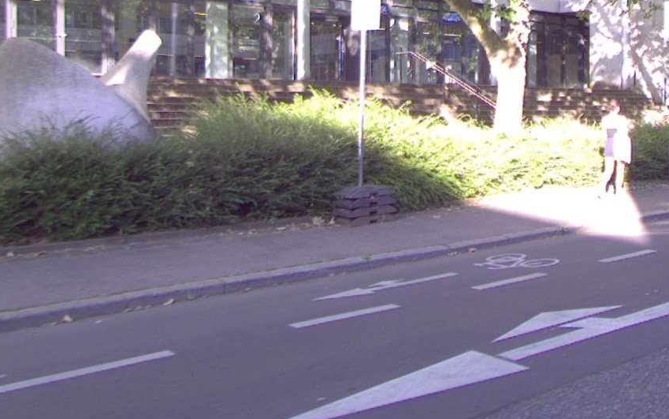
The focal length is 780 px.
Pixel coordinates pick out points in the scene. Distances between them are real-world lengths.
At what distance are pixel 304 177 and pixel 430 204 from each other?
2155 mm

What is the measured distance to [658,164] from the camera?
14.9m

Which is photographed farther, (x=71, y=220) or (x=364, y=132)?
(x=364, y=132)

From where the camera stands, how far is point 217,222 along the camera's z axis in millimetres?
9514

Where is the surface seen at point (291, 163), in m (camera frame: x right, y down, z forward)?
(-0.52, -0.56, 9.90)

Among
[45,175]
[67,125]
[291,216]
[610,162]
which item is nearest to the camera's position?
[45,175]

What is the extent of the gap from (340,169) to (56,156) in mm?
3512

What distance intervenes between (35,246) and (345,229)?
11.2 feet

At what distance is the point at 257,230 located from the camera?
31.0 feet

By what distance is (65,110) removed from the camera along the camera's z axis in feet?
29.6

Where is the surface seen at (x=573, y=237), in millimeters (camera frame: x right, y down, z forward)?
(2953, 334, 9562)

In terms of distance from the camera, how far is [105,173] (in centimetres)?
857

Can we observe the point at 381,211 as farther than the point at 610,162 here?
No

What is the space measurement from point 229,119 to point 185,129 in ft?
1.79

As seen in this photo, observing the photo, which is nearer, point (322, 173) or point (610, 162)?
point (322, 173)

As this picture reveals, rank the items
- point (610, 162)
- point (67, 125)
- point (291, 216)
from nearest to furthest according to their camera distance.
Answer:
1. point (67, 125)
2. point (291, 216)
3. point (610, 162)

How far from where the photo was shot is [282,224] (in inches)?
390

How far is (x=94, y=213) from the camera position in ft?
28.1

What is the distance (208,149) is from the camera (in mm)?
9939

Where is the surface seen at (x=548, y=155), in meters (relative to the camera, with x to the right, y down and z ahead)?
(3.60, -0.85, 12.87)

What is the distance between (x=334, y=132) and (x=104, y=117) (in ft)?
9.60

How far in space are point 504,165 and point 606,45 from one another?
2083 centimetres

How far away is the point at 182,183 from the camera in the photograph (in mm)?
9373
